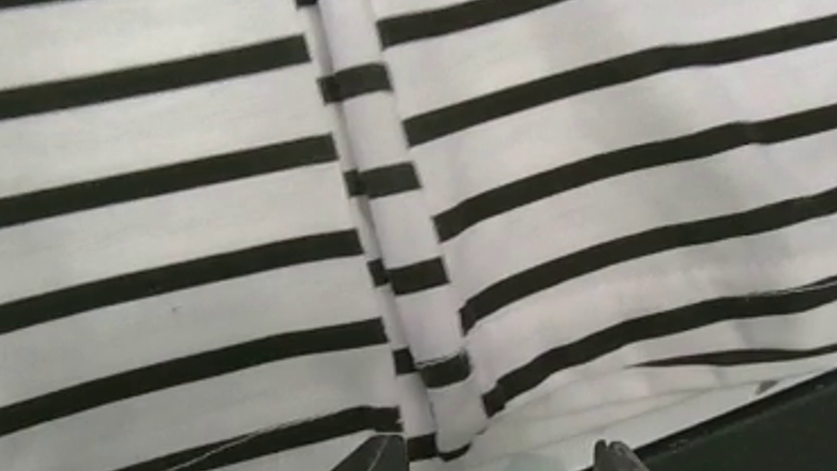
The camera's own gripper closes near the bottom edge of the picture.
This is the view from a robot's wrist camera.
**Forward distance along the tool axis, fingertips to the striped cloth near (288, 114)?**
66 mm

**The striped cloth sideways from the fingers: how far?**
43 mm to the left

